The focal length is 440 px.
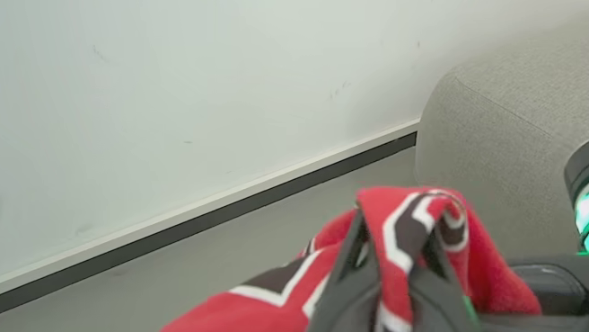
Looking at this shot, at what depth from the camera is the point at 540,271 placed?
5.46 inches

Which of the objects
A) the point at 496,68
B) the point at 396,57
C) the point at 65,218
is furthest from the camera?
the point at 396,57

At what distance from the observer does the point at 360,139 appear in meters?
0.96

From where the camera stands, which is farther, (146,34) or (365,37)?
(365,37)

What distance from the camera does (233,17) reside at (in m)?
0.71

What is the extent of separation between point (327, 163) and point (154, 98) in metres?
0.36

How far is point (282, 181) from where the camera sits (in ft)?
2.98

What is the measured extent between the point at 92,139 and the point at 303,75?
35.2 cm

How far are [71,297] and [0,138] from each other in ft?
0.98

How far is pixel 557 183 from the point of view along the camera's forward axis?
478 millimetres

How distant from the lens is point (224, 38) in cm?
72.2

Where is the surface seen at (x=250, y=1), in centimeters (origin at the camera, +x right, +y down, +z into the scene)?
(-6.4, -25.5, 70.8)

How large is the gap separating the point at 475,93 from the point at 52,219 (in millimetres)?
684

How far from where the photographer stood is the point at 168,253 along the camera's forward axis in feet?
2.85

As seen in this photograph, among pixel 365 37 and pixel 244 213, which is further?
pixel 244 213

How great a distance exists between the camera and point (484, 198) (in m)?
0.59

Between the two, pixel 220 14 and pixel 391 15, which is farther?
pixel 391 15

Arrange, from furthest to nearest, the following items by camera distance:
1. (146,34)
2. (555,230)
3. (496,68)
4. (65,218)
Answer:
(65,218) > (146,34) > (496,68) > (555,230)

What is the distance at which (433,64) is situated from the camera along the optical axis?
0.93 m

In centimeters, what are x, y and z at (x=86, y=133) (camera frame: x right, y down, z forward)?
(-30.3, -4.8, 71.6)

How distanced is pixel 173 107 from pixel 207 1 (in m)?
0.17

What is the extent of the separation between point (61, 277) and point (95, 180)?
0.19 metres

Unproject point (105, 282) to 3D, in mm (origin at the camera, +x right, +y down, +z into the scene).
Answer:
(-326, 205, 833)
